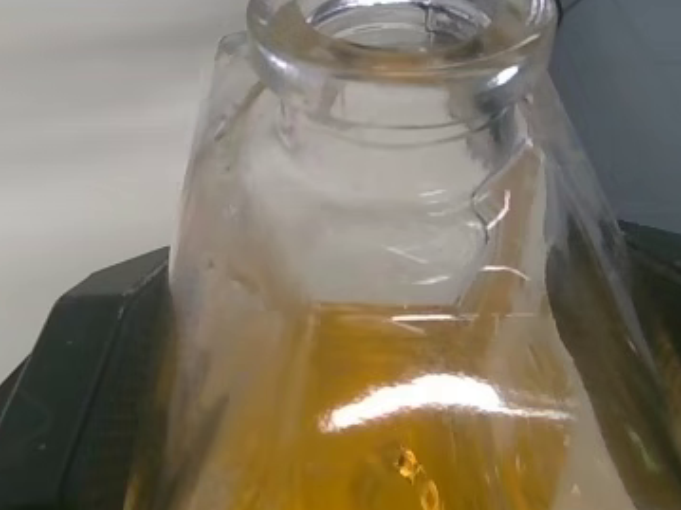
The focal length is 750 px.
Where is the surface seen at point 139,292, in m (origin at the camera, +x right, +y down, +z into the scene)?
(-0.020, 0.004, 0.076)

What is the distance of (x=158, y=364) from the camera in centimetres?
7.4

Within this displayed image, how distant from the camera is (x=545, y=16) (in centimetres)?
8.8

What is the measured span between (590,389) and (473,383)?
0.44 inches

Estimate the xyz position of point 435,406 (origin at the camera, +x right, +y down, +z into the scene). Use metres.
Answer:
(0.009, 0.014, 0.073)

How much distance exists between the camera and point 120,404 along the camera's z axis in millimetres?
67

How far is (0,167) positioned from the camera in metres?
0.272

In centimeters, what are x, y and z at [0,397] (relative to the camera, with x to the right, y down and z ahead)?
(-2.9, 1.2, 6.5)

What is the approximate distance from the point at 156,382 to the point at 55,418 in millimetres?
11

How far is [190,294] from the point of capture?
80mm

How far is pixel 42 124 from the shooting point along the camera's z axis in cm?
29.0

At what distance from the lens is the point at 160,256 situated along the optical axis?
0.280 ft

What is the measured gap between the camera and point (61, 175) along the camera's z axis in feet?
0.878

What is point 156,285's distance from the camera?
0.079 metres
